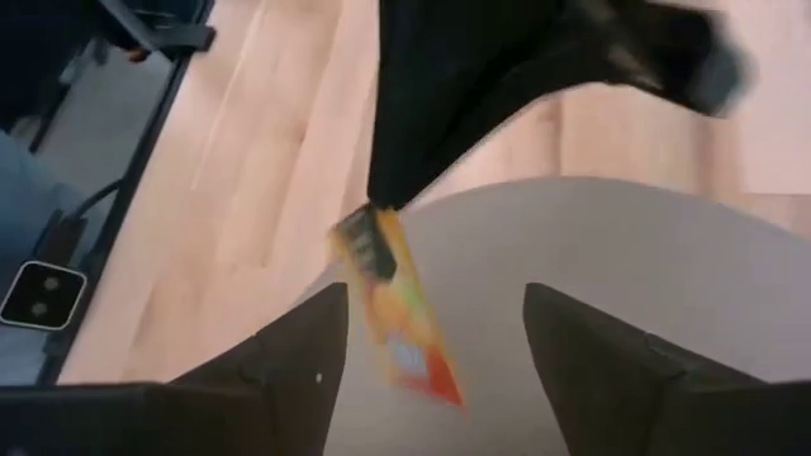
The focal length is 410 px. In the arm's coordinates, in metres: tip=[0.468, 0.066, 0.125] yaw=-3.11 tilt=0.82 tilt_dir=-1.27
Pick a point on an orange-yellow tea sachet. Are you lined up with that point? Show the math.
Orange-yellow tea sachet: at (395, 308)
Where the gripper would land if lowered straight down: (486, 359)
Error right in the picture ≈ -0.021 m
Error up in the picture ≈ 0.006 m
Picture right, in the arm's axes = (cos(yaw), sin(yaw)) = (cos(-3.11), sin(-3.11)) = (-1.000, -0.032)
Picture up, in the arm's axes = (-sin(yaw), cos(yaw)) = (0.032, -1.000)
Move = error right × picture right + error up × picture up = -0.021 × (-1.000, -0.032) + 0.006 × (0.032, -1.000) = (0.021, -0.005) m
New position = tip + move = (0.468, 0.066) + (0.021, -0.005) = (0.489, 0.061) m
Length of the move = √(0.021² + (-0.005)²) = 0.022 m
Lined up (within 0.02 m)? 0.022 ≥ 0.02, so no
